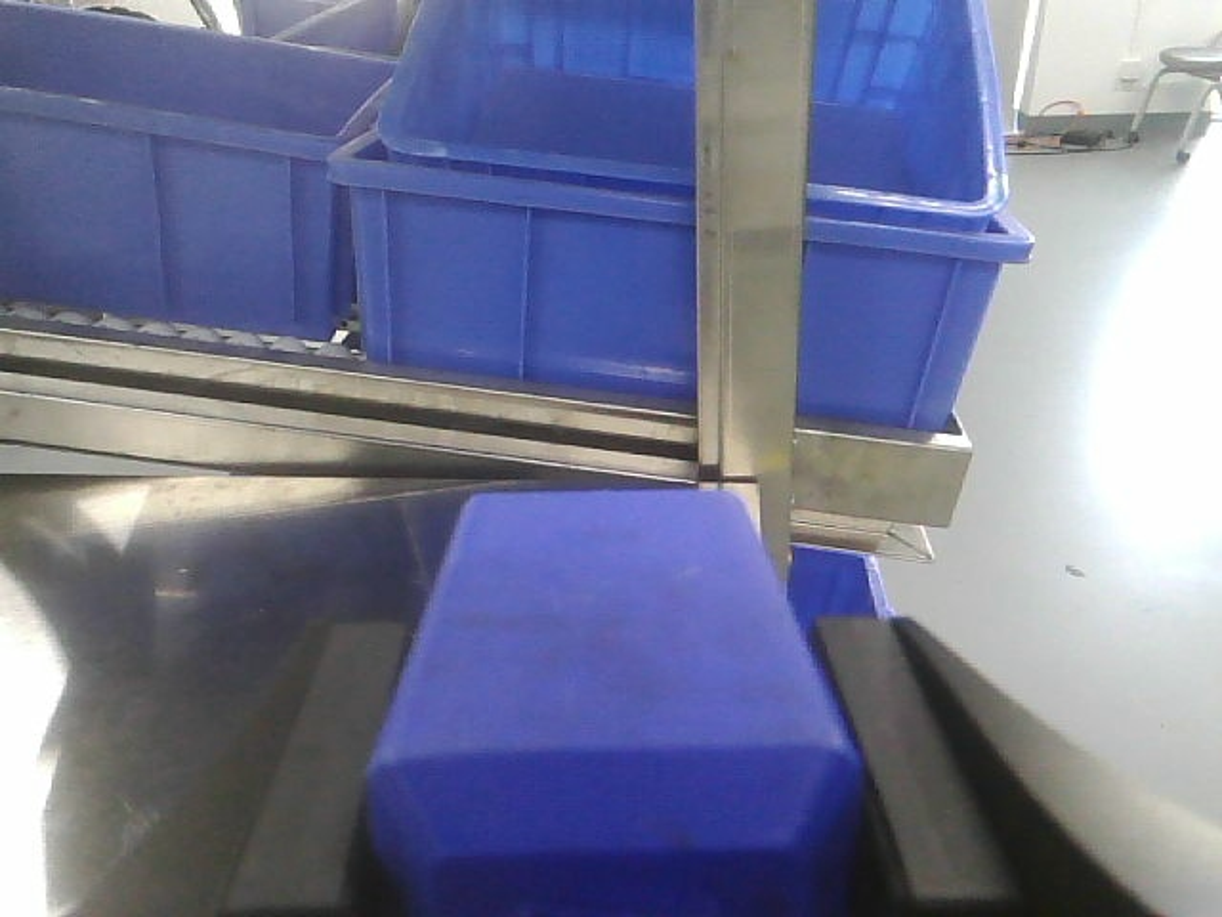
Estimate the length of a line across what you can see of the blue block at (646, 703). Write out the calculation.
Actual size ≈ 3.9 cm
Opposite edges: (394, 703), (835, 703)
Size in pixels = 835 − 394 = 441 px
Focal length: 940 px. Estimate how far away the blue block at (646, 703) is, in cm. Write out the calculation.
Depth = focal length × actual size / size in pixels = 940 × 3.9 / 441 = 8.3 cm
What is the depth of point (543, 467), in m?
0.666
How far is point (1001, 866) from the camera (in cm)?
7.3
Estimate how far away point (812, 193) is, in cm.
61.7
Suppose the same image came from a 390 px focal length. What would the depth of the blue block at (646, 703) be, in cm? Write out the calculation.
Depth = focal length × actual size / size in pixels = 390 × 3.9 / 441 = 3.4 cm
